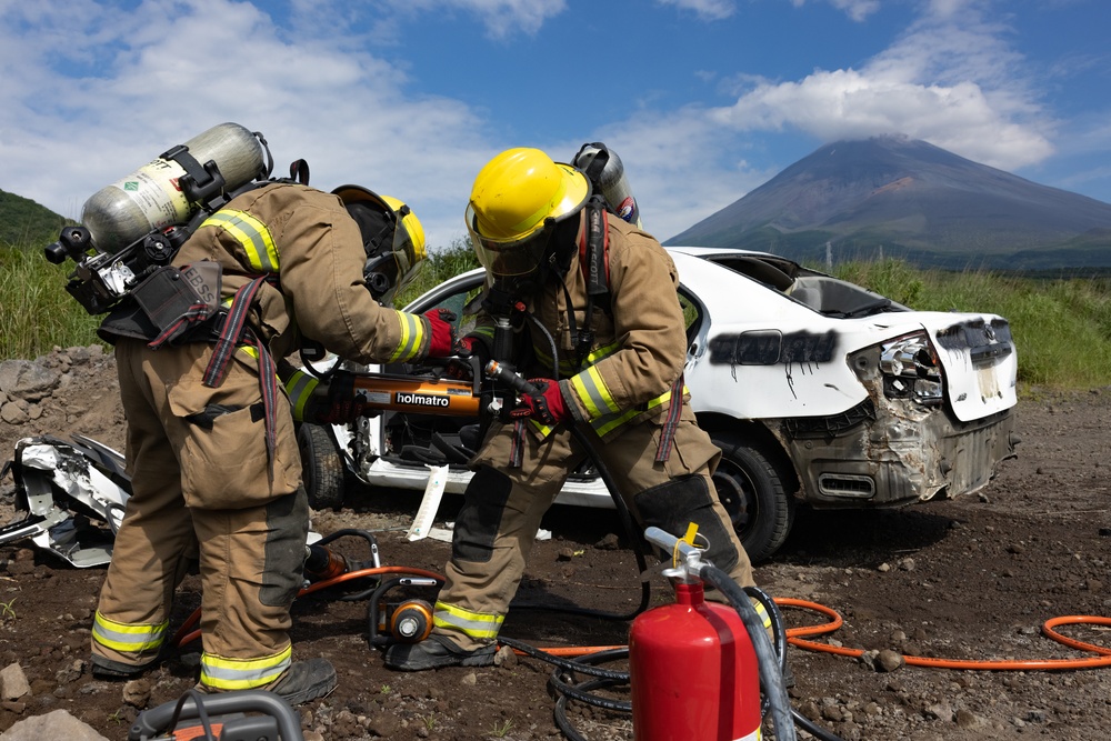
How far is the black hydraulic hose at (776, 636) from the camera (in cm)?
212.6
